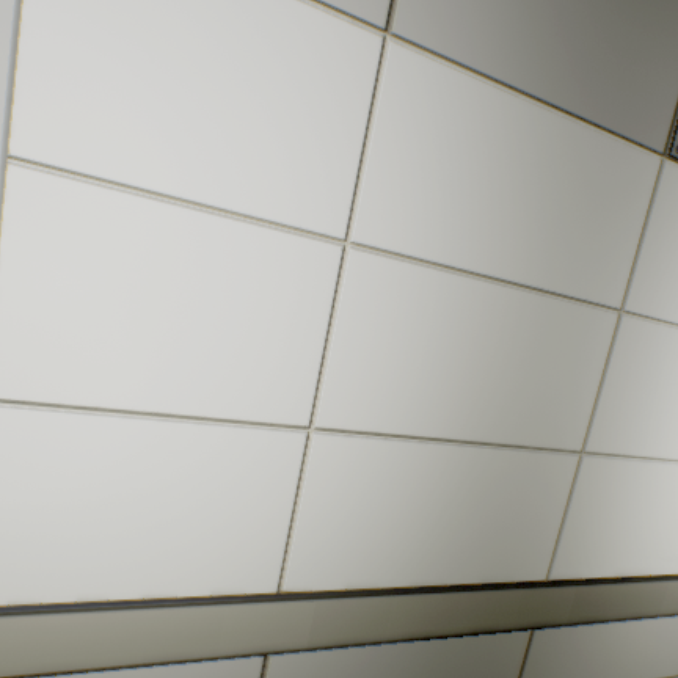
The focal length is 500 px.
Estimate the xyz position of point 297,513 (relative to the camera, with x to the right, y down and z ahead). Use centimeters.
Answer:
(-11, 49, 137)

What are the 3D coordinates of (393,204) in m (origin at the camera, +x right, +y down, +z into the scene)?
(0.14, -0.34, 1.33)

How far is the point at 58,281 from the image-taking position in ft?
3.61

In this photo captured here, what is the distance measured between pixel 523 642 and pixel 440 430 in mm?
954

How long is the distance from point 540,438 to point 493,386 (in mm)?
282

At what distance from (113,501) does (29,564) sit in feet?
0.75

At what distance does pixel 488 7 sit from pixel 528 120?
294mm

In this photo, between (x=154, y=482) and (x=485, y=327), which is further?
(x=485, y=327)

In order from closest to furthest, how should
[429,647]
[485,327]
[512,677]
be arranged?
[485,327] < [429,647] < [512,677]

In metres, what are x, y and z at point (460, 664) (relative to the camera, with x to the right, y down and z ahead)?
(0.43, 1.14, 1.66)

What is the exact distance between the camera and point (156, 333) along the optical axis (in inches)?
46.5

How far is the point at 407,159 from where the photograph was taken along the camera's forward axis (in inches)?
52.4

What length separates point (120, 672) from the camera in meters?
1.26

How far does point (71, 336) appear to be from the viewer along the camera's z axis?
112 cm

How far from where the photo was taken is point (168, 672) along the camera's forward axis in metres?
1.30

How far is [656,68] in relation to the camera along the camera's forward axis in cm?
156

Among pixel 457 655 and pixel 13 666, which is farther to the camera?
pixel 457 655

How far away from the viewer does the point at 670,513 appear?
1920 millimetres

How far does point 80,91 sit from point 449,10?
2.94ft

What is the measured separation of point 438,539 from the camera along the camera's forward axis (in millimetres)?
1546

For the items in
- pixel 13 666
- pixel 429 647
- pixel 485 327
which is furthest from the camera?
pixel 429 647

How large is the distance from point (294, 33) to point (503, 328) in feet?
3.10

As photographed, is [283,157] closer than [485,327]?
Yes
